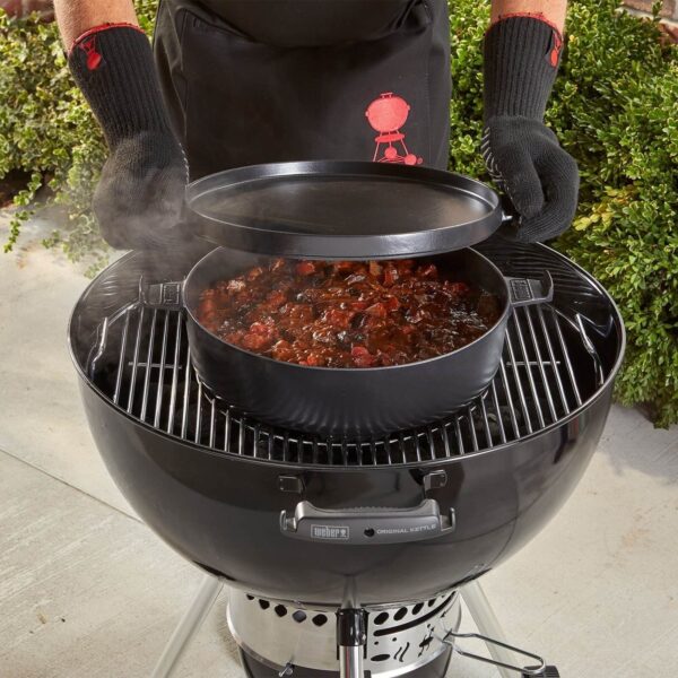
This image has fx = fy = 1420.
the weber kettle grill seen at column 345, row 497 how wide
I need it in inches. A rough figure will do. That'd be about 23 in.
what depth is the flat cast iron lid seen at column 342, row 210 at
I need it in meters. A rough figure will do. Roughly 1.43 m from the viewpoint.
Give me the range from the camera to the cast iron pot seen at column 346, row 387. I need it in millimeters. Approximately 1306 mm.
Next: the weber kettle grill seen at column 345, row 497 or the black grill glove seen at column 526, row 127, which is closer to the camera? Closer: the weber kettle grill
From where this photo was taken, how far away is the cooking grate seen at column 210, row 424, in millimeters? 1427 mm from the camera.
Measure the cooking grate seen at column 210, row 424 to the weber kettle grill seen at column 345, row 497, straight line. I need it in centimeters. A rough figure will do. Somewhere around 20 cm.
